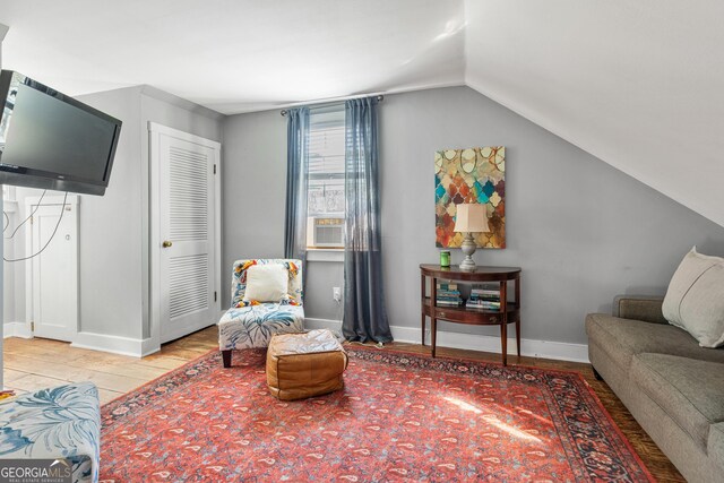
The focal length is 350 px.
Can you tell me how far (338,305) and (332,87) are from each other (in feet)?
6.87

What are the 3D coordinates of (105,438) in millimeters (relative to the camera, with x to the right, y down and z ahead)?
(-1327, 1020, 1819)

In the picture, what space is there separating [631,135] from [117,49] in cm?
337

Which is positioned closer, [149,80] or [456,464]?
[456,464]

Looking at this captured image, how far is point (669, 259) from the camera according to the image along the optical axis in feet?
8.79

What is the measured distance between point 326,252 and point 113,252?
193cm

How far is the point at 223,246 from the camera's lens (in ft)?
13.3

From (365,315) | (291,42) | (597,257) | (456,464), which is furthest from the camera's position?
(365,315)

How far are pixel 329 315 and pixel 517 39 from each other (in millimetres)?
2789

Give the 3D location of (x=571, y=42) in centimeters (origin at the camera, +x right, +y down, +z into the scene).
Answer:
(97, -92, 163)

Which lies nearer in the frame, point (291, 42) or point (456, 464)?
point (456, 464)

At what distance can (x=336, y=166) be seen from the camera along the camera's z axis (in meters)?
3.60

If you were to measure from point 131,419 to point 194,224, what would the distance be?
6.78 feet

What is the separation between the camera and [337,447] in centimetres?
174

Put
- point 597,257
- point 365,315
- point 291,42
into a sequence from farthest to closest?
point 365,315
point 597,257
point 291,42

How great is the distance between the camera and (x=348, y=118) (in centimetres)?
344

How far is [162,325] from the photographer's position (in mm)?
3283

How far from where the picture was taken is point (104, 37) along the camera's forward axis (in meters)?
2.28

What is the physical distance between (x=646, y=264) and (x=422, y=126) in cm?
214

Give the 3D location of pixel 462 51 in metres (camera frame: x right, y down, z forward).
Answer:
(0.71, -1.35, 2.50)

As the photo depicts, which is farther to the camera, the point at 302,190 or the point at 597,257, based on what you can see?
the point at 302,190

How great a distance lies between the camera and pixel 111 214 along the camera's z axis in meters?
3.19

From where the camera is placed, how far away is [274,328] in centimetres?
271
